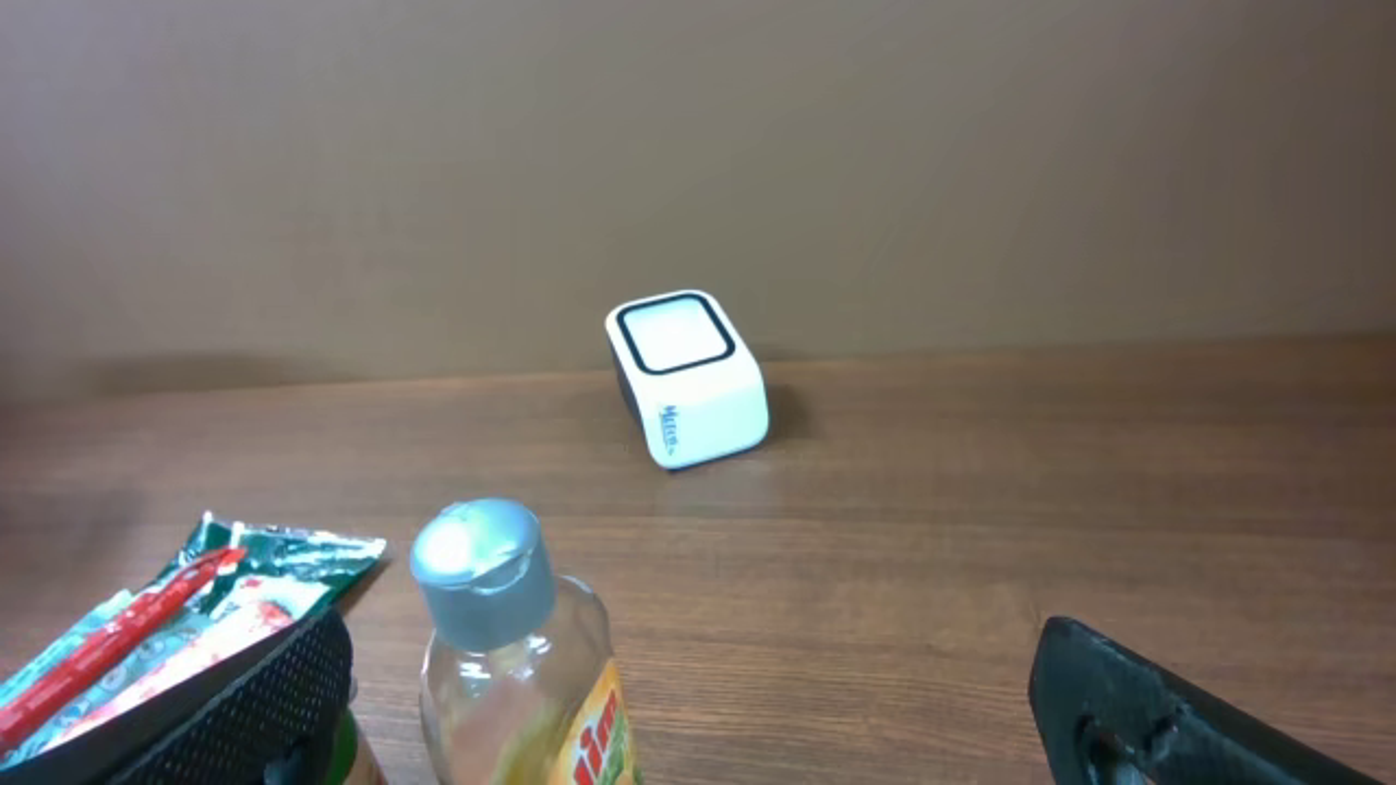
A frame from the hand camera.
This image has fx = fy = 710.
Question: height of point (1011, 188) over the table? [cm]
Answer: 13.6

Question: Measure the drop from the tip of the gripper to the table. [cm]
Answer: 19.0

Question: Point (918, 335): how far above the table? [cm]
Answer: 1.8

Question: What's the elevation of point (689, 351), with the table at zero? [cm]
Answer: 6.8

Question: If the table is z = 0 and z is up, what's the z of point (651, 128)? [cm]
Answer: 21.0

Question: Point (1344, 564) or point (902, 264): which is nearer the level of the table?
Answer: point (1344, 564)

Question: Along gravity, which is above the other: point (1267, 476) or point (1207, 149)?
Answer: point (1207, 149)

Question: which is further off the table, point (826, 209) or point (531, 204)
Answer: point (531, 204)

